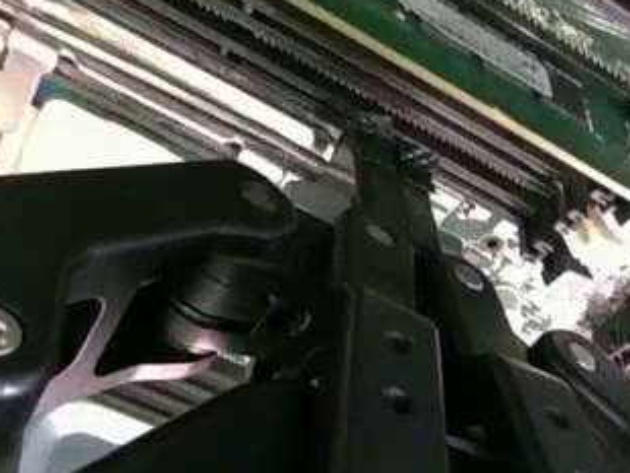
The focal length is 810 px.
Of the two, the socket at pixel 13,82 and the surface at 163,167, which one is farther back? the socket at pixel 13,82
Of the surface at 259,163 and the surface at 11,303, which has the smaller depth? the surface at 11,303
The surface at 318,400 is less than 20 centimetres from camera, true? yes
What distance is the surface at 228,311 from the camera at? approx. 11.2 centimetres
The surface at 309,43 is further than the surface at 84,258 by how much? approx. 5.8 centimetres
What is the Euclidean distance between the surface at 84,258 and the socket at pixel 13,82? approx. 8.4 centimetres
